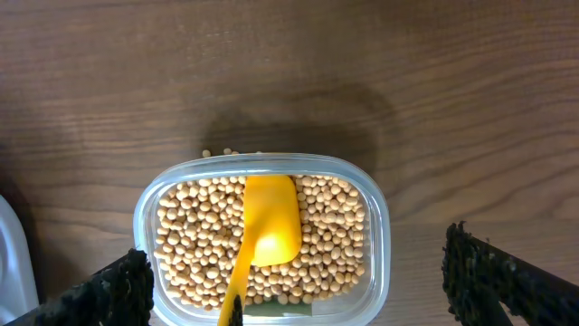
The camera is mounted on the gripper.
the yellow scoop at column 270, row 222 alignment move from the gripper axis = Left 1.1 cm, then down 3.8 cm
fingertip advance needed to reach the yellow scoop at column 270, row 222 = 7.7 cm
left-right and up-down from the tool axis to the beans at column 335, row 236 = Right 3.3 cm, then down 6.0 cm
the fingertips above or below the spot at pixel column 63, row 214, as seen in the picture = Below
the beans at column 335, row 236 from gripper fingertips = 11.4 cm
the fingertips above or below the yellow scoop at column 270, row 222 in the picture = Below
